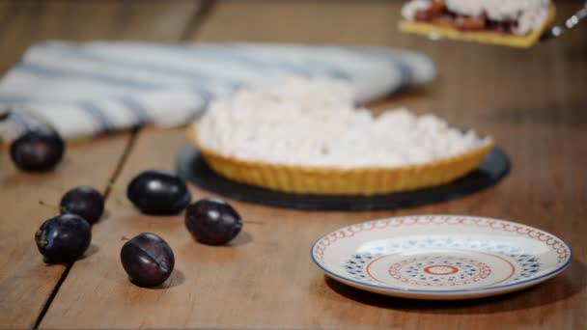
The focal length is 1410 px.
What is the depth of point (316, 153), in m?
1.138
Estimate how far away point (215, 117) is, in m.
1.216
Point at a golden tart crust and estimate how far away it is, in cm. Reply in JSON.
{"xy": [341, 175], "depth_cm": 112.3}
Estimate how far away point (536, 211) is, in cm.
112.3
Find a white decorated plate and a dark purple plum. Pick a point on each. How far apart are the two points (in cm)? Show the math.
White decorated plate: at (440, 256), depth ≈ 99.0 cm
Dark purple plum: at (158, 193), depth ≈ 109.8 cm
Difference in the image plane ≈ 21.3 cm
Depth difference = 109.8 - 99.0 = 10.8 cm
Distance = √(difference in the image plane² + depth difference²) = √(21.3² + 10.8²) = 23.9 cm
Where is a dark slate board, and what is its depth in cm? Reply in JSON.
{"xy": [321, 202], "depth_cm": 112.3}
